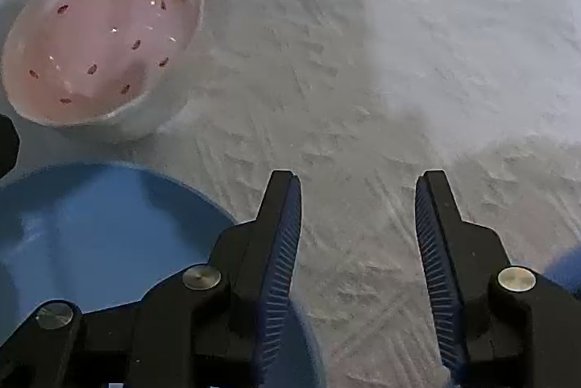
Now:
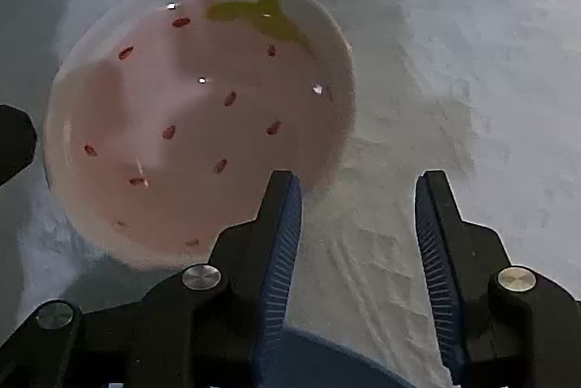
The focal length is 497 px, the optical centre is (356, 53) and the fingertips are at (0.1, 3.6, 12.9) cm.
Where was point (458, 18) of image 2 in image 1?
out of view
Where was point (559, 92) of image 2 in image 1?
[383, 31]
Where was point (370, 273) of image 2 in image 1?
[223, 160]
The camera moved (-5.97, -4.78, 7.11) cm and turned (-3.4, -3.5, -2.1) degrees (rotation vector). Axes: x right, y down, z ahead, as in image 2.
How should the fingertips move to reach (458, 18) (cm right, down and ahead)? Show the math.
Same point in image 1: out of view, so can't triangulate
Depth by eye ≈ 24.9 cm
Right of the camera = (x - centre x) × depth / focal length = (458 - 356) × 24.9 / 497 = 5.1 cm
Down from the camera = (y - centre y) × depth / focal length = (18 - 53) × 24.9 / 497 = -1.8 cm
Offset = (right, down, depth) - fingertips = (5.1, -1.8, 24.9) - (0.1, 3.6, 12.9) = (5.0, -5.4, 12.0) cm
Between the fingers? no
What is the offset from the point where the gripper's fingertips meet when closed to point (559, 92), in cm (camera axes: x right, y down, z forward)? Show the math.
Same point in image 1: (383, 31)
Lens distortion: too large to triangulate
Depth by eye ≈ 22.0 cm
Right of the camera ≈ 9.6 cm
Down from the camera ≈ 1.8 cm
Offset = (right, down, depth) - fingertips = (9.6, 1.8, 22.0) - (0.1, 3.6, 12.9) = (9.5, -1.8, 9.1) cm
Between the fingers? no
